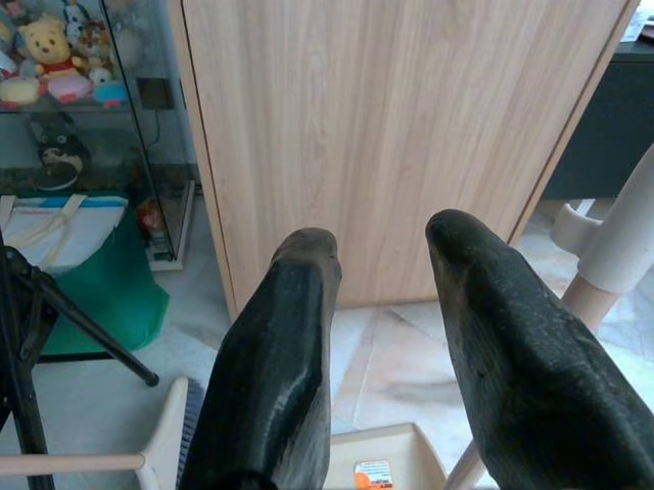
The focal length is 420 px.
For this image, determine the depth of the spot at (629, 337).
92.2cm.
How far into the scene is the spot at (253, 164), counting from the camera?
59.0cm.
the depth at the spot at (401, 143)?
60.0cm.
Is the spot at (483, 195) in excess of 100cm from the lens?
No.
Range to the spot at (547, 164)?
66.4cm.
Find the depth of the spot at (118, 214).
79.7cm.
